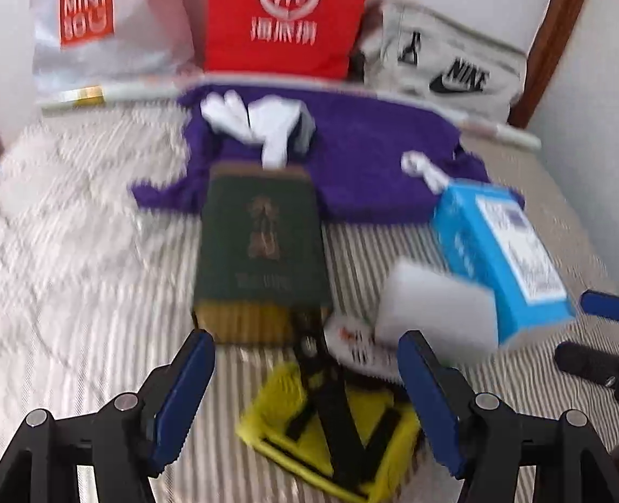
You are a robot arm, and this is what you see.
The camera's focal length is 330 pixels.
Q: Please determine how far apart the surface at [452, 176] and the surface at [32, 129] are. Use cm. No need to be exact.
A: 58 centimeters.
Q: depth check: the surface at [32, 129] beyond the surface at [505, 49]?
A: No.
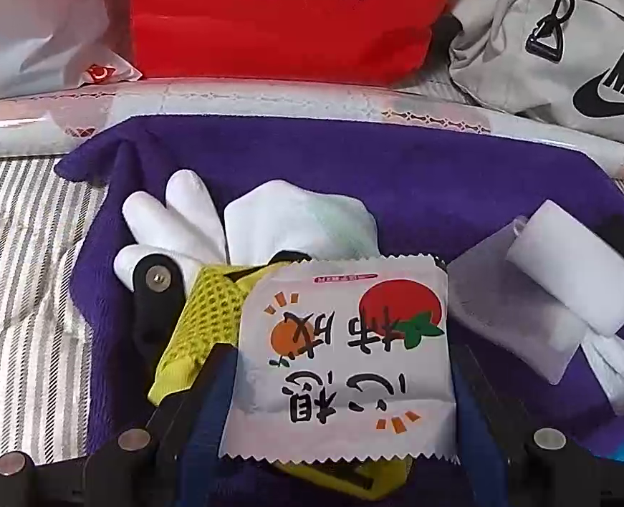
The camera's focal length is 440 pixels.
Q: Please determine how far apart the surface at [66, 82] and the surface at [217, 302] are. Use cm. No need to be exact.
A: 20 centimeters.
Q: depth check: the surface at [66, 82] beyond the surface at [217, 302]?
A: Yes.
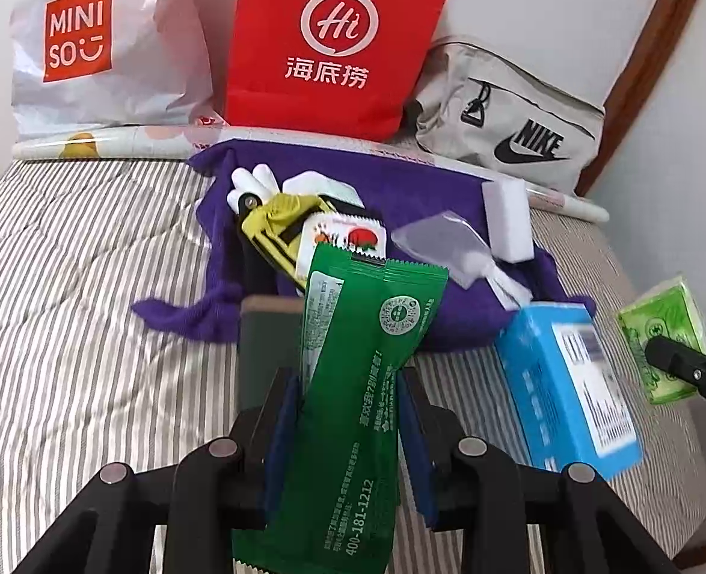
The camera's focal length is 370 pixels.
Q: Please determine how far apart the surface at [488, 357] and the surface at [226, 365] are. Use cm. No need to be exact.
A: 22 centimeters.
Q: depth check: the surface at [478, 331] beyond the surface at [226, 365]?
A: Yes.
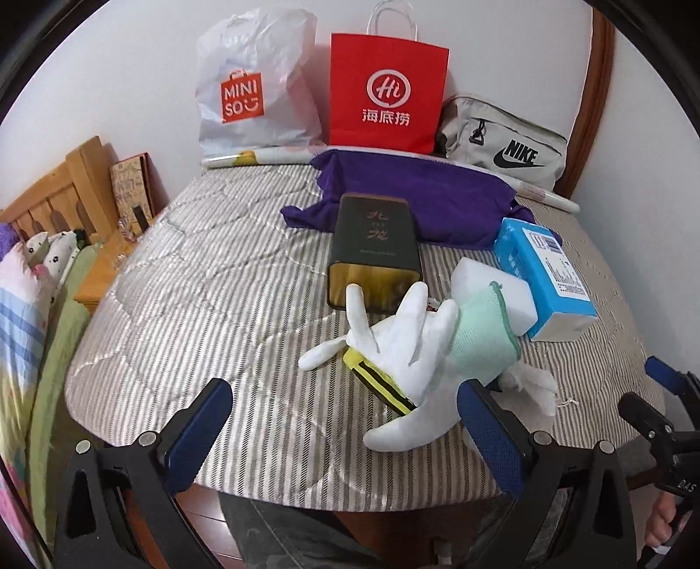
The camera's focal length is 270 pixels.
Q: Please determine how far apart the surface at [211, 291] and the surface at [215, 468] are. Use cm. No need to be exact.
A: 18 centimeters.
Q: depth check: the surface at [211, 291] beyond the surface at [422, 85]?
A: No.
